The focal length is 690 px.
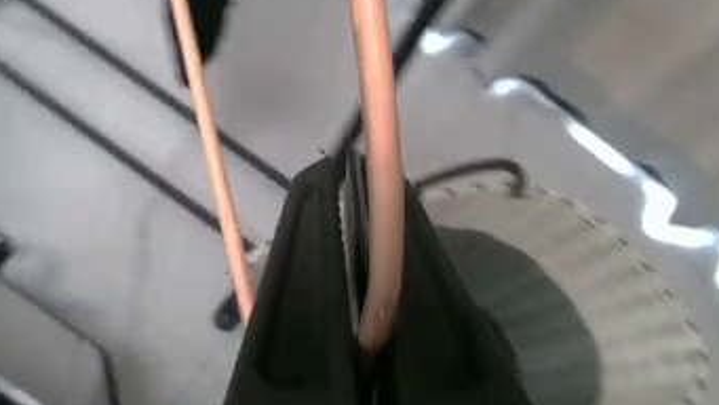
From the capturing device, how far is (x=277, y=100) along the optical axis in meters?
1.32

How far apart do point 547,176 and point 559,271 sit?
0.53 metres

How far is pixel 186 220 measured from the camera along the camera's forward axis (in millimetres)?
1157

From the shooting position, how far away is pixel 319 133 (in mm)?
1317

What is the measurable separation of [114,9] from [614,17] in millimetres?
947

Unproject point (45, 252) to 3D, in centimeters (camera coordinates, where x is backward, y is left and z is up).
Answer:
(-105.4, 51.1, -8.0)

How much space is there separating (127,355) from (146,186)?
0.29 metres

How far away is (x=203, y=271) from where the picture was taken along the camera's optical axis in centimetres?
113.3

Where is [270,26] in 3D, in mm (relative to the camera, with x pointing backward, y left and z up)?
(-1384, 187, 362)

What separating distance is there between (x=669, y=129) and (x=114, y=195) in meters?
1.08

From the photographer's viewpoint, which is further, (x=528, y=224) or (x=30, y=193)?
(x=30, y=193)

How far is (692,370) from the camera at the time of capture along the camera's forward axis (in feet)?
2.79

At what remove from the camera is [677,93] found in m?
1.35

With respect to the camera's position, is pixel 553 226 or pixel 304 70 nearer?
pixel 553 226

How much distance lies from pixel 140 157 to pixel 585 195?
2.948 feet

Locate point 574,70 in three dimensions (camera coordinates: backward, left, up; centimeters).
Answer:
(-144.4, -43.2, 27.0)

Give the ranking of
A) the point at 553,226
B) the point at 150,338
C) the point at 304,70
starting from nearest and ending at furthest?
the point at 553,226 → the point at 150,338 → the point at 304,70

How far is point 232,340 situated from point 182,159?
339 mm

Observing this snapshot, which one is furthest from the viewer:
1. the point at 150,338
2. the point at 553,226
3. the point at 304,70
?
the point at 304,70

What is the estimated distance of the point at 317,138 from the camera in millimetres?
1312

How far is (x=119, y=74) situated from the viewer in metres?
1.23

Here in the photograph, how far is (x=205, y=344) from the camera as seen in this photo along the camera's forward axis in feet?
3.56

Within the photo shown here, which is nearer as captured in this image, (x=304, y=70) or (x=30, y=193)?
(x=30, y=193)
